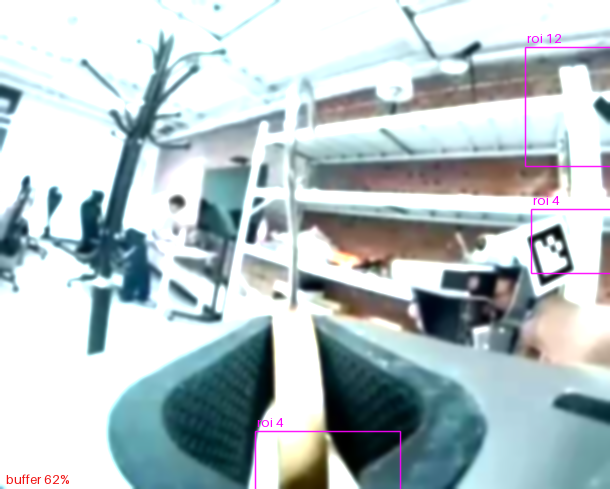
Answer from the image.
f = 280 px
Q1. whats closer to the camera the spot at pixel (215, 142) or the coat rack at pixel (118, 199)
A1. the coat rack at pixel (118, 199)

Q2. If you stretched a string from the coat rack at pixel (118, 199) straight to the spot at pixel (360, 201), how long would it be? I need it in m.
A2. 1.16 m

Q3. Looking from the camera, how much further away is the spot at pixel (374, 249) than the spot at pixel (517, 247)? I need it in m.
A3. 1.84 m

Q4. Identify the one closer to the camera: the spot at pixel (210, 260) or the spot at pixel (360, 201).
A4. the spot at pixel (360, 201)

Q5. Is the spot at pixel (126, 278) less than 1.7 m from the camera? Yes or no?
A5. no

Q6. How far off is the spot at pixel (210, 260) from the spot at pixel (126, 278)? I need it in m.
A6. 0.98 m

